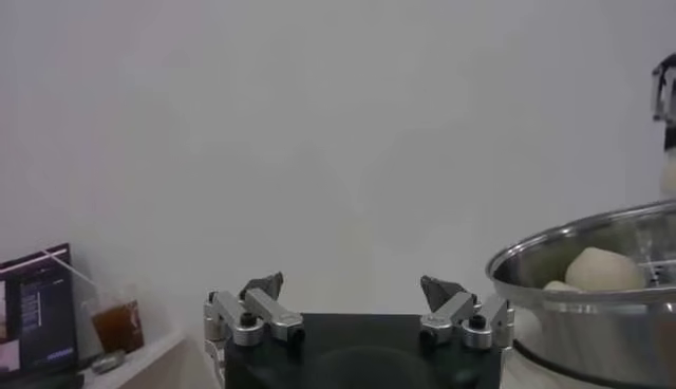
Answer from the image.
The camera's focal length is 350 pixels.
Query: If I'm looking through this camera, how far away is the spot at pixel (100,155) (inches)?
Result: Around 29.1 inches
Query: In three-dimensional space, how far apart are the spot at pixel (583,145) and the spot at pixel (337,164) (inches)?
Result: Around 18.3 inches
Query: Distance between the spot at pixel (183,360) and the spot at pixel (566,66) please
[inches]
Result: Around 37.9 inches
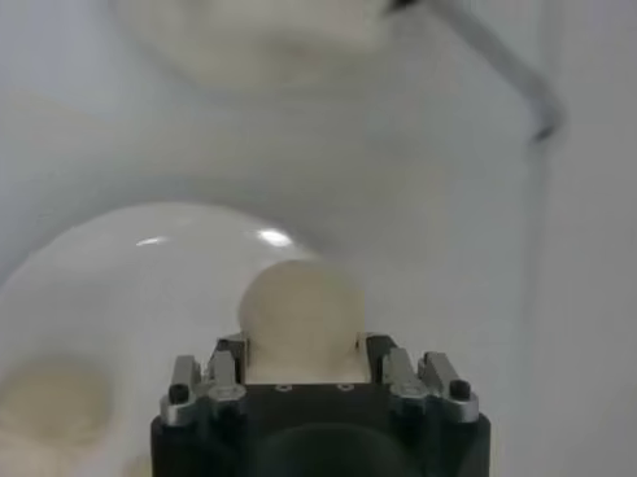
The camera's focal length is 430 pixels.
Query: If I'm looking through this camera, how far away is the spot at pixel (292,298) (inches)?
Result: Around 9.0 inches
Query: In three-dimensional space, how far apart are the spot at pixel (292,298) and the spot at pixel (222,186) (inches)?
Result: Around 6.7 inches
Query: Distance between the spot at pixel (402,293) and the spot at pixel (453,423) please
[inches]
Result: Around 10.7 inches
